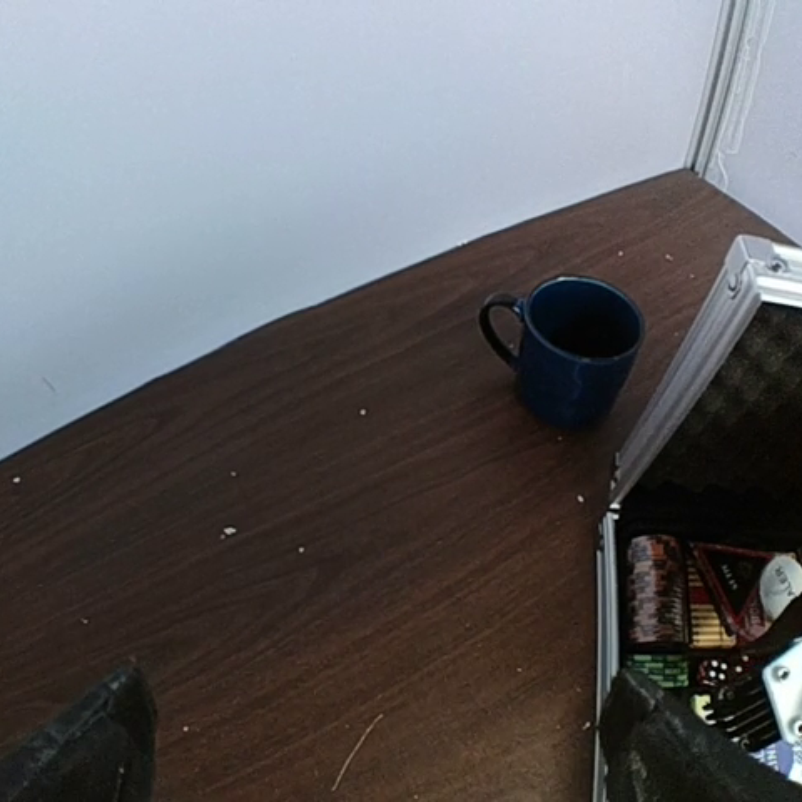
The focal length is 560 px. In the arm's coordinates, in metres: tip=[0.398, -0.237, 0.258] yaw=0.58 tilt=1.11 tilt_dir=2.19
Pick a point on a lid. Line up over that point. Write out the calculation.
Lid: pixel (759, 401)
Where the gripper would land: (403, 775)
Gap right in the picture ≈ 0.180 m
Gap up in the picture ≈ 0.137 m
Picture right, in the arm's axes = (cos(yaw), sin(yaw)) = (cos(0.58), sin(0.58)) = (0.836, 0.548)
Picture up, in the arm's axes = (-sin(yaw), cos(yaw)) = (-0.548, 0.836)
Move = gap right × picture right + gap up × picture up = 0.180 × (0.836, 0.548) + 0.137 × (-0.548, 0.836) = (0.075, 0.213) m
Target = tip + move = (0.398, -0.237) + (0.075, 0.213) = (0.473, -0.024) m
Length of the move = √(0.075² + 0.213²) = 0.226 m
Lined up before the move (within 0.02 m)? 0.226 ≥ 0.02, so no
